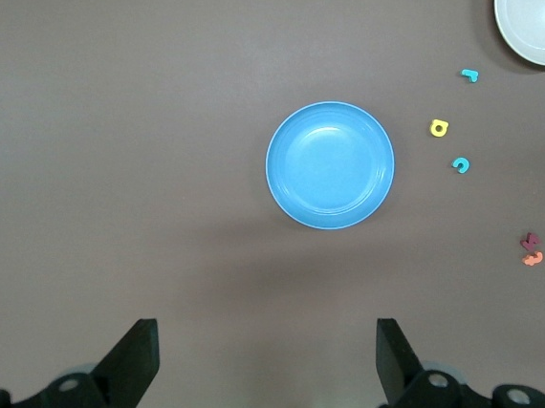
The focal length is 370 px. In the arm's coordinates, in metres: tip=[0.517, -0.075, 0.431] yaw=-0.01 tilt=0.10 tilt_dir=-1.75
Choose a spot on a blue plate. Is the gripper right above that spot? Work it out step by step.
Blue plate: pixel (330, 162)
Spot straight below the gripper: (289, 175)
Offset right in the image ≈ 0.064 m
Offset up in the image ≈ 0.018 m
Image right, in the arm's axes = (cos(yaw), sin(yaw)) = (cos(-0.01), sin(-0.01)) = (1.000, -0.010)
Image up, in the arm's axes = (-sin(yaw), cos(yaw)) = (0.010, 1.000)
Move = offset right · image right + offset up · image up = 0.064 · (1.000, -0.010) + 0.018 · (0.010, 1.000) = (0.064, 0.017) m
Target = tip + move = (0.517, -0.075) + (0.064, 0.017) = (0.581, -0.058) m
Length of the move = √(0.064² + 0.017²) = 0.066 m
Lined up (within 0.02 m)? 0.066 ≥ 0.02, so no
